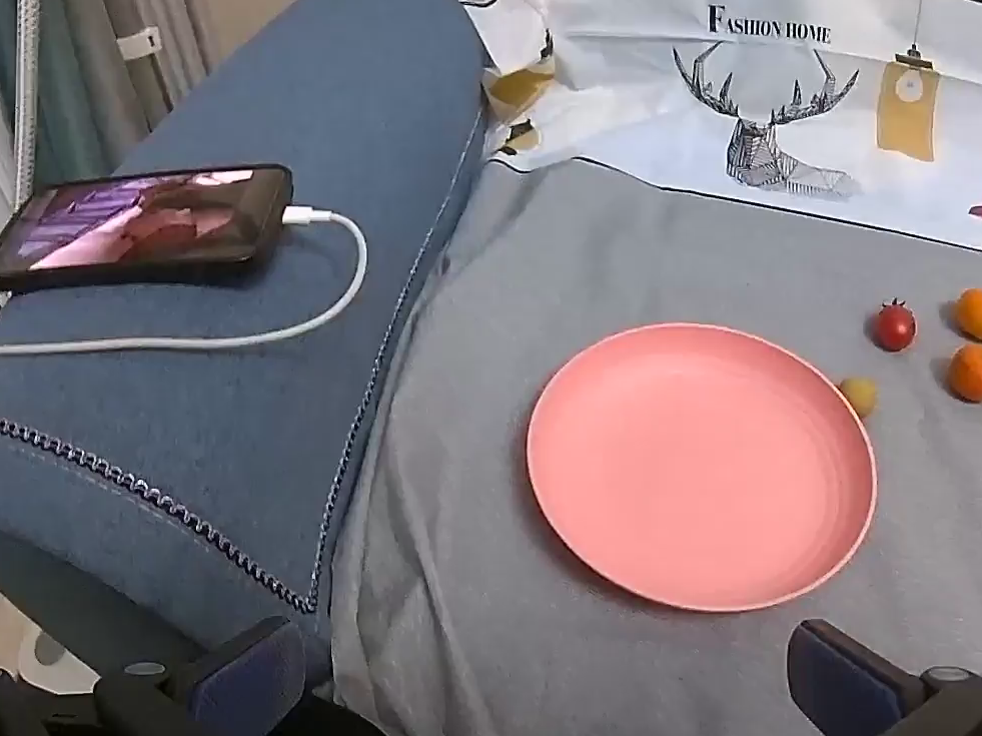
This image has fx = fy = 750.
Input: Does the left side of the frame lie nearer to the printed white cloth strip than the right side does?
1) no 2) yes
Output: 1)
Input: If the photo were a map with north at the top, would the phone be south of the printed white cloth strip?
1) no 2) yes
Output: 2)
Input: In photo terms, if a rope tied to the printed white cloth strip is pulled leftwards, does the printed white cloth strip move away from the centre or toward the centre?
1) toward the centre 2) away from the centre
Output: 1)
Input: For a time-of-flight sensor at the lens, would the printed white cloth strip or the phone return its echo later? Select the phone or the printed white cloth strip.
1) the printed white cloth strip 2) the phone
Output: 1)
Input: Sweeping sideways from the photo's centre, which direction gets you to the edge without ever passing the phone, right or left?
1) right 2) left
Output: 1)
